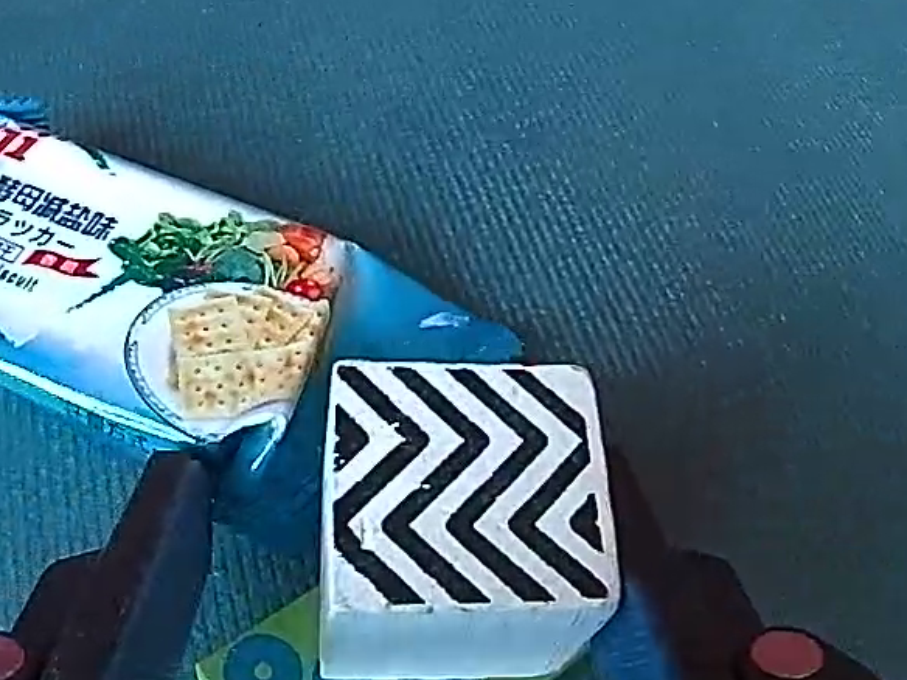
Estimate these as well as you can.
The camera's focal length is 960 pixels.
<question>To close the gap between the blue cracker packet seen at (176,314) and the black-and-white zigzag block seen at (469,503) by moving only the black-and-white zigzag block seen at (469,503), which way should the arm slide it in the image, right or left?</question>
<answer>left</answer>
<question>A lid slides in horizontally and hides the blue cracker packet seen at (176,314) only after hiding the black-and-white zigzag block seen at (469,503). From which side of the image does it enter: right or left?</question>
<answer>right</answer>
